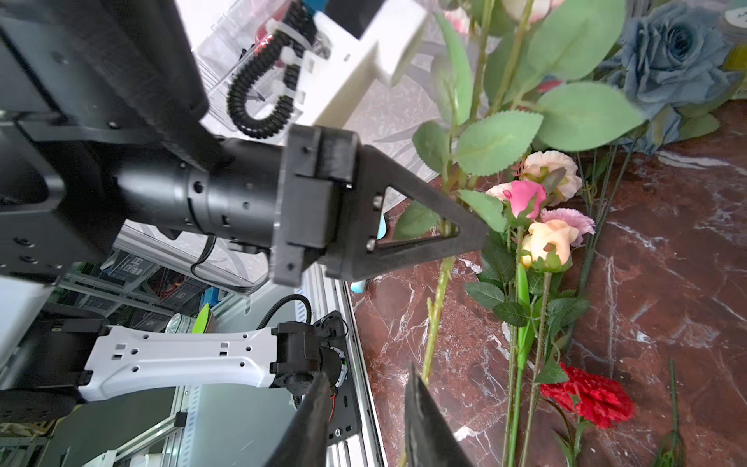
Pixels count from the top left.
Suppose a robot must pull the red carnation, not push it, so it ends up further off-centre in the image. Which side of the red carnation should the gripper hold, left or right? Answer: right
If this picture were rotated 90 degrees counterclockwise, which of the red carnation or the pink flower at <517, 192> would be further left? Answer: the pink flower
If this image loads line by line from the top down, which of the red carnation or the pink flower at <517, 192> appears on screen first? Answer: the pink flower
